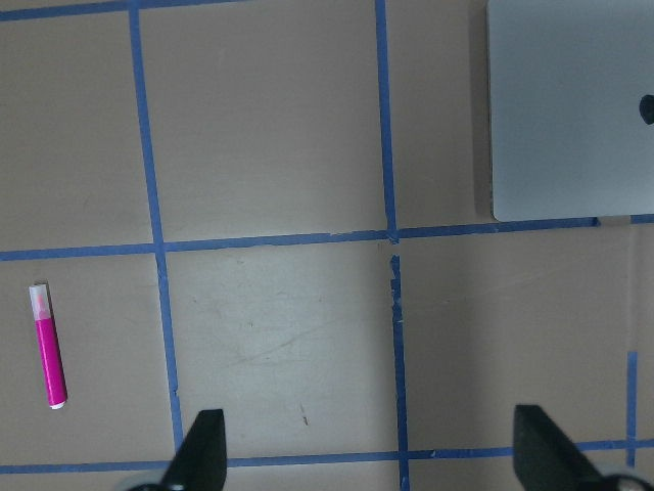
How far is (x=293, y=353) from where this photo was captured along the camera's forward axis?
0.500 m

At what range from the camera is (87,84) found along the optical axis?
18.51 inches

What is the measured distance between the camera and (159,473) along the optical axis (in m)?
0.520

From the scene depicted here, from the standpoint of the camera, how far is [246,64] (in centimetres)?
46.4

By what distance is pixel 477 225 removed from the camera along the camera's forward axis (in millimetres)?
478

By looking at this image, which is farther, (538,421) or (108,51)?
(108,51)

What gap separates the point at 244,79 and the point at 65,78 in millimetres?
179

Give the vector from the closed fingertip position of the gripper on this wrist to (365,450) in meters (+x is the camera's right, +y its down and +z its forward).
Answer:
(0.026, 0.161, 0.351)

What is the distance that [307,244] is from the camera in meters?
0.485

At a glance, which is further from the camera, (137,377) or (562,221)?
(137,377)

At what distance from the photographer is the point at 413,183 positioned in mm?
475

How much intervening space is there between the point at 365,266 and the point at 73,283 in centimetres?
30.6

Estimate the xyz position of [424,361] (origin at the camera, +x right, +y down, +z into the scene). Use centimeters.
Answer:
(9.9, 12.0, 49.7)

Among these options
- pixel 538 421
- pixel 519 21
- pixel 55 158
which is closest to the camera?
pixel 538 421

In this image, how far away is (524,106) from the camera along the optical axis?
456 millimetres

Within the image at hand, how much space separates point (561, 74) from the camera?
0.450 metres

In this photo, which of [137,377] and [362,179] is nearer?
[362,179]

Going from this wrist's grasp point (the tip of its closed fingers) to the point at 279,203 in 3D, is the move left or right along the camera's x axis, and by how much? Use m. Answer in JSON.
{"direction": "left", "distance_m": 0.063}

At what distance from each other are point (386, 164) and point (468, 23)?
154mm

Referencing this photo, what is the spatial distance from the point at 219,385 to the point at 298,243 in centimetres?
17.5

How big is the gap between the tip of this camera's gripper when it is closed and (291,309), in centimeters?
33.8

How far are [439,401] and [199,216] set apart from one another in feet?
1.040

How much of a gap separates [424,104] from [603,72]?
17.0 cm

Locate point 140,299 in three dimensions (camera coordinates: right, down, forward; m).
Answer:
(-0.198, 0.054, 0.497)

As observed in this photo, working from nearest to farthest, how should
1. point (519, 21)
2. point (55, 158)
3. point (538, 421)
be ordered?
point (538, 421)
point (519, 21)
point (55, 158)

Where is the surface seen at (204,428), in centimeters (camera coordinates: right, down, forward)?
(-3.5, 5.0, 13.2)

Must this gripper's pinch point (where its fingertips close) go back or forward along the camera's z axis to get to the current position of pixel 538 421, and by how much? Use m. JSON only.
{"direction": "back", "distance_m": 0.029}
